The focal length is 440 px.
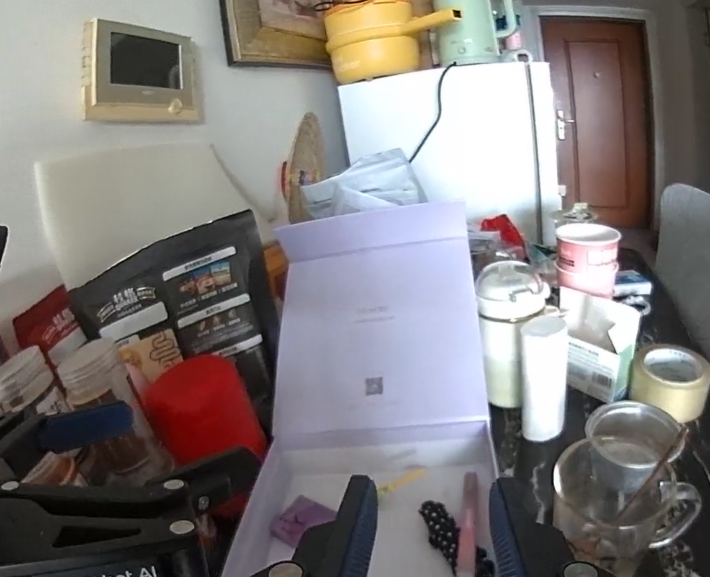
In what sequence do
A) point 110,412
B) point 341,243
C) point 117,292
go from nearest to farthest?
point 110,412
point 117,292
point 341,243

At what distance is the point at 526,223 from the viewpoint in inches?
40.32

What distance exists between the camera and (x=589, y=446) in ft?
0.90

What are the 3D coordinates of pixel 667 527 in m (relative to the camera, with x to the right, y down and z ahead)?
(0.238, 0.178, 0.242)

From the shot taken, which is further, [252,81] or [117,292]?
[252,81]

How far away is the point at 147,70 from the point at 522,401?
2.250 ft

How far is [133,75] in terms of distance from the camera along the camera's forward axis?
0.54 metres

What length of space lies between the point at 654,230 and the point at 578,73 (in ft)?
5.01

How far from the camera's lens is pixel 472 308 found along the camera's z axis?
46.0 cm

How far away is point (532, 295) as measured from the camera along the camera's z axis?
431 millimetres

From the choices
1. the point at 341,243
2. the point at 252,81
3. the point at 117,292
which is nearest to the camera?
the point at 117,292

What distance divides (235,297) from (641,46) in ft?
12.93

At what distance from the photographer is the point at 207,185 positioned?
2.334 feet

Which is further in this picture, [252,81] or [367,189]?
[252,81]

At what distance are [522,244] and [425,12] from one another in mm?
699

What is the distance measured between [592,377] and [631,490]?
22.6 cm

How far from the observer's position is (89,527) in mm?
94

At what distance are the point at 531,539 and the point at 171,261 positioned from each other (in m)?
0.46

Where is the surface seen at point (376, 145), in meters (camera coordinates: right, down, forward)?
(0.042, -0.359, 1.070)

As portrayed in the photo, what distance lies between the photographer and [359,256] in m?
0.54

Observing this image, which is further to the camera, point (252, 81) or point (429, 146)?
point (429, 146)

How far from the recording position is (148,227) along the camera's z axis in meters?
0.59

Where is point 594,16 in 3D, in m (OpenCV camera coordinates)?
(1.763, -2.353, 2.755)
